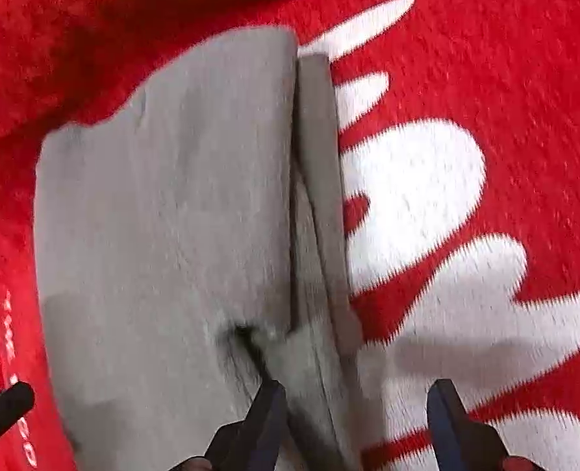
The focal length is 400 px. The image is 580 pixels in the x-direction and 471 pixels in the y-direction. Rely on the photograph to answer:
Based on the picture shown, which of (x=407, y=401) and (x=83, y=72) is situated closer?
(x=407, y=401)

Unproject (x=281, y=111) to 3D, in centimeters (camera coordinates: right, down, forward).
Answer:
(-0.5, -5.1, 16.1)

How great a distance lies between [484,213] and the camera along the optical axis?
0.457ft

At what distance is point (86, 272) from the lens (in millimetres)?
206

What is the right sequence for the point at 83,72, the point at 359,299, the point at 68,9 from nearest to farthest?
the point at 359,299, the point at 68,9, the point at 83,72

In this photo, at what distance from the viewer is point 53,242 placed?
0.23 meters

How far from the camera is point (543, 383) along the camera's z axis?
0.382 ft

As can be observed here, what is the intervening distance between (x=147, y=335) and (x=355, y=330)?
0.307 ft

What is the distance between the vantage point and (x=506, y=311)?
0.13 m

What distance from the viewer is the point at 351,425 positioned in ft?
0.43

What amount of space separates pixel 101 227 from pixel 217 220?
0.09 metres

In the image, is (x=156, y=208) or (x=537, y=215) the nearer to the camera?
(x=537, y=215)

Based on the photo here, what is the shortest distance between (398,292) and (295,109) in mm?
91

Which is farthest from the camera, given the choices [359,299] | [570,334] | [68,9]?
[68,9]

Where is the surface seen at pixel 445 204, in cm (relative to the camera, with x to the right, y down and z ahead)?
(5.9, -1.3, 14.7)

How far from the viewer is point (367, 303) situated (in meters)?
0.15

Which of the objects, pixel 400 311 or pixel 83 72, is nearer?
pixel 400 311

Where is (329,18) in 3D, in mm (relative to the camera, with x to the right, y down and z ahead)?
(17, -124, 204)

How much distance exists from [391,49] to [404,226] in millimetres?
92

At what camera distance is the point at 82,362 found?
0.20 meters

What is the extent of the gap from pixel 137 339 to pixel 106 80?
8.31 inches

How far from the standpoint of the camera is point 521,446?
115mm

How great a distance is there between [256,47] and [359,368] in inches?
5.92
